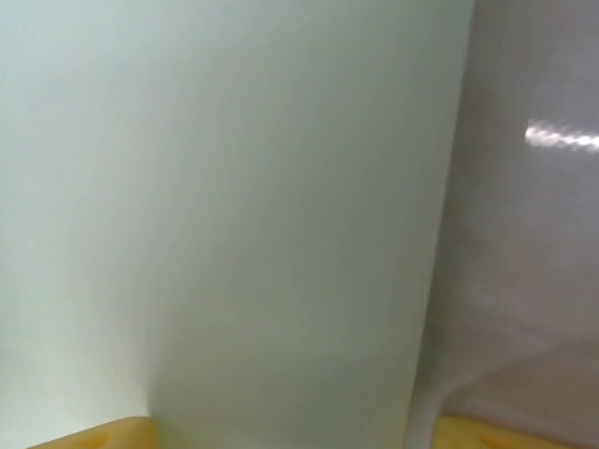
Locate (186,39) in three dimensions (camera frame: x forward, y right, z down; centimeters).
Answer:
(8.8, -1.9, -3.2)

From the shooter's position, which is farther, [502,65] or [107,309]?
[107,309]

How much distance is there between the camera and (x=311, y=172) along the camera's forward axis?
0.282ft

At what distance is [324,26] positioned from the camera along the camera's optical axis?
0.080 metres

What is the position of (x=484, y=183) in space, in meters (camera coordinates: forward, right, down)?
(0.079, 0.028, -0.006)

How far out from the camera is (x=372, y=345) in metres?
0.091

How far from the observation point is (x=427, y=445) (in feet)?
0.306

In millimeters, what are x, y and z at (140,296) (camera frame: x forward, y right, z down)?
(104, -33, 15)

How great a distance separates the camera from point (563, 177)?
7.2 cm

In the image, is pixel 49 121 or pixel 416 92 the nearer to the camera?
pixel 416 92

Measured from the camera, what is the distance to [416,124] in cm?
8.1

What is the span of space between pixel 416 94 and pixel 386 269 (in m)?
0.029

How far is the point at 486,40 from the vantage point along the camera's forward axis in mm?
75

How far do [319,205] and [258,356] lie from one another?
0.032 metres

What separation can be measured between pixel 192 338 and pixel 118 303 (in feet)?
0.064

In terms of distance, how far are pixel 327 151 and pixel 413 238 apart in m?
0.020

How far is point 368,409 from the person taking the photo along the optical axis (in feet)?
0.309

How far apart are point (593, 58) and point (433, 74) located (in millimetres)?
21

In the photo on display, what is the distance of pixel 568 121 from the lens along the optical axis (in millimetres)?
70

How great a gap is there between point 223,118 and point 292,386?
0.168ft

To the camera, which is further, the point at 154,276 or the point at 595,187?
the point at 154,276
